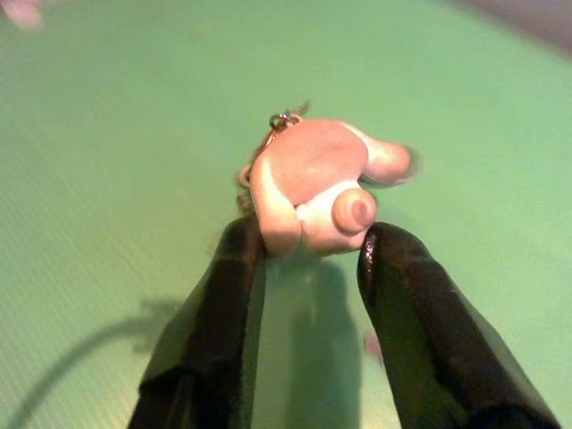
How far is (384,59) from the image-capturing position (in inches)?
9.96

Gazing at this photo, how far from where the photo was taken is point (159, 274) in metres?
0.174

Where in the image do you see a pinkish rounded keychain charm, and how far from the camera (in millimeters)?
(313, 183), 95 millimeters

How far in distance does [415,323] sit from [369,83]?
0.207 meters

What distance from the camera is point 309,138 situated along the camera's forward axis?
3.96 inches

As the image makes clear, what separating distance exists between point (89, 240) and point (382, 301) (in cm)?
15.7

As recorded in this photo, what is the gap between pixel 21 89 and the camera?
0.235 metres

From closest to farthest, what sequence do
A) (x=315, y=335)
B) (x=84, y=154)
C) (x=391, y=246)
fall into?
(x=391, y=246)
(x=315, y=335)
(x=84, y=154)

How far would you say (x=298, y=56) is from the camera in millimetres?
252

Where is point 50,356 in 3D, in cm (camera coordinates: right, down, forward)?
(-10.3, 6.0, 15.7)

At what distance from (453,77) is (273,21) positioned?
135mm

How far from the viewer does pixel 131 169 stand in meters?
0.203

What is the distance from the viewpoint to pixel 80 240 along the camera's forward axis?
18.3 cm

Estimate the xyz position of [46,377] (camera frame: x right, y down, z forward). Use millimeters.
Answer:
(-102, 68, 153)

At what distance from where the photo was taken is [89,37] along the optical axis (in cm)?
25.9

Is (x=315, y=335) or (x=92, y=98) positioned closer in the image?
(x=315, y=335)

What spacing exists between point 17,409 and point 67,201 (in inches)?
3.87

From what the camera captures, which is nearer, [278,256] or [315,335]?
[278,256]
